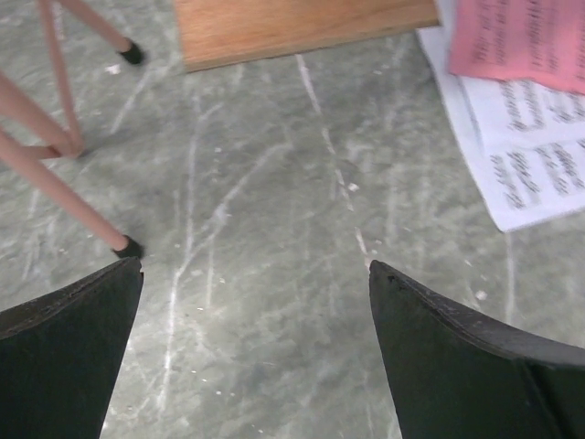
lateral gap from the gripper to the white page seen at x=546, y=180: 26 centimetres right
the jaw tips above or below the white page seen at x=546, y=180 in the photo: below
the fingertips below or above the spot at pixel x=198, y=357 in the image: above
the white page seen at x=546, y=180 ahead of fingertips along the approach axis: 17 centimetres
